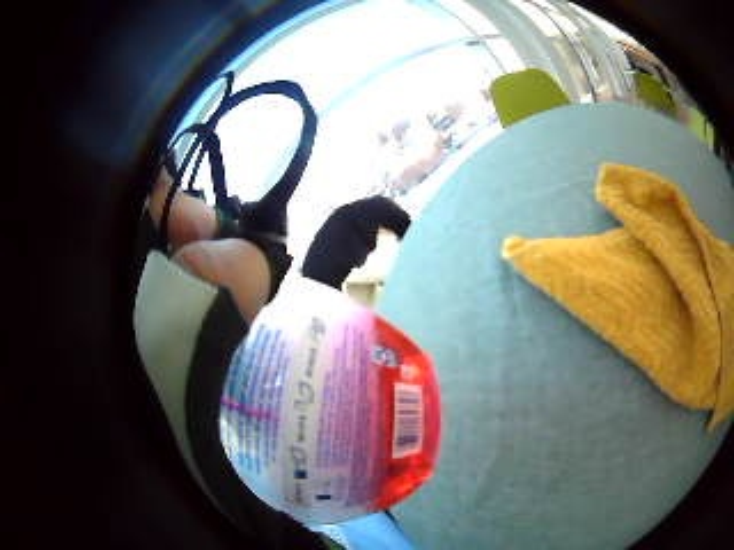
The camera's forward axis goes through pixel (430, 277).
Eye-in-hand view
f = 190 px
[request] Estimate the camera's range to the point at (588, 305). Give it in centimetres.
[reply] 9.6 cm.
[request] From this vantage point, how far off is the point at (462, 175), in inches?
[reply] 12.1 in.
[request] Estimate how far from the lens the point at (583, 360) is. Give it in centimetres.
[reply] 9.6 cm.
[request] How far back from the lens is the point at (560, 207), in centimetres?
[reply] 15.0 cm.
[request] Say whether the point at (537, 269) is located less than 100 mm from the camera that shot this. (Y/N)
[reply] N.
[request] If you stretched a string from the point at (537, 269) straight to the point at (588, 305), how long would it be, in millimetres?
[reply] 49 mm.
